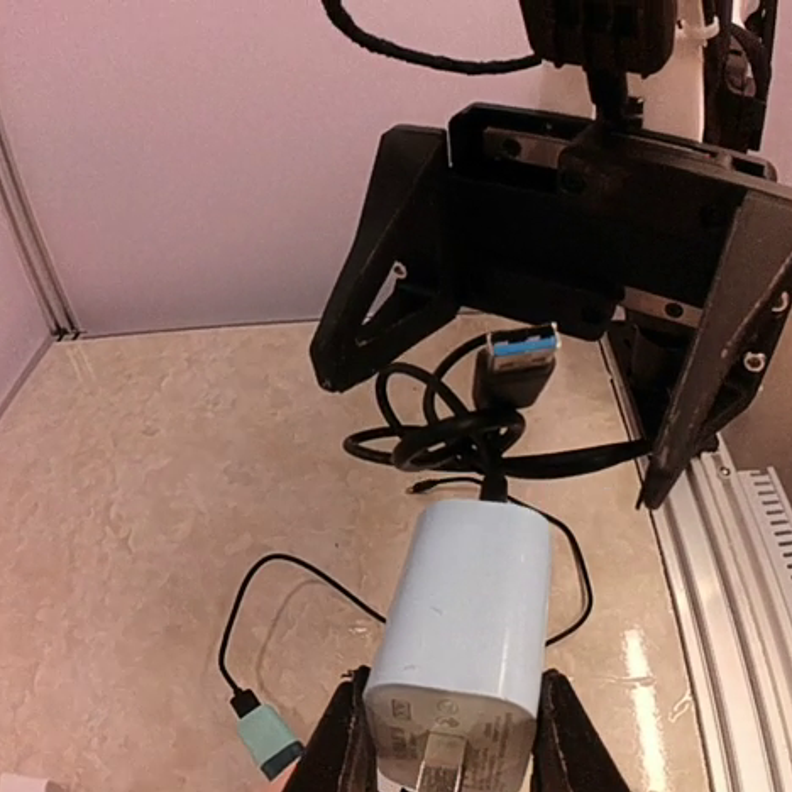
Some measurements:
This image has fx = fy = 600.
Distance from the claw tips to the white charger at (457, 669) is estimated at 2.0 cm.
